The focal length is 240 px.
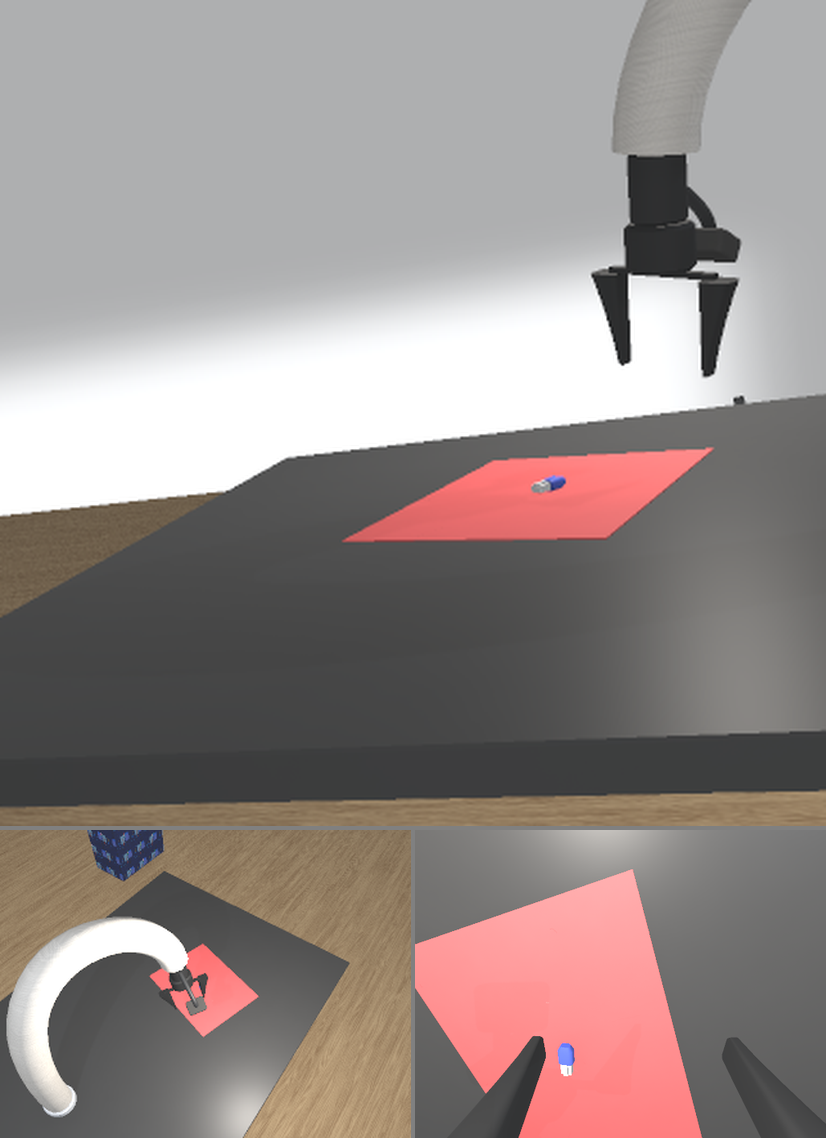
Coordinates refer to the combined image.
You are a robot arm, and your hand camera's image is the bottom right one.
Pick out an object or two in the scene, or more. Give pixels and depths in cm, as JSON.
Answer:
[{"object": "plug", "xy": [566, 1058], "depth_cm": 24.6}]

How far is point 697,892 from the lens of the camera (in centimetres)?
17.6

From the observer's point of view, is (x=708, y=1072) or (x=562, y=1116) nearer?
(x=708, y=1072)

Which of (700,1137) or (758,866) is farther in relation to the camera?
(700,1137)

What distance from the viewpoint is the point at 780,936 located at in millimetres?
180

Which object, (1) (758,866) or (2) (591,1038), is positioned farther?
(2) (591,1038)

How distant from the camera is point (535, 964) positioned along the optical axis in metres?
0.22

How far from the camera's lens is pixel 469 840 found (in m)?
0.19

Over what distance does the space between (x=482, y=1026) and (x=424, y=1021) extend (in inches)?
2.97

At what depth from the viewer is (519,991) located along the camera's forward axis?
235mm

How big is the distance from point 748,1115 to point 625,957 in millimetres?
218

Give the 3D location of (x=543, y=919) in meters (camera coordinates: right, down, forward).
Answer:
(-0.065, -0.055, 0.202)

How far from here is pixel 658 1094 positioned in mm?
262

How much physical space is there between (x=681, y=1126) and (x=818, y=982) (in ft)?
0.68

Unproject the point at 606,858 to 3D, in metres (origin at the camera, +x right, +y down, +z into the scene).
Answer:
(-0.010, -0.092, 0.177)

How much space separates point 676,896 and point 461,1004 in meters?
0.24

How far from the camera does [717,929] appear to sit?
0.18m

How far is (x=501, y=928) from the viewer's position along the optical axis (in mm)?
211
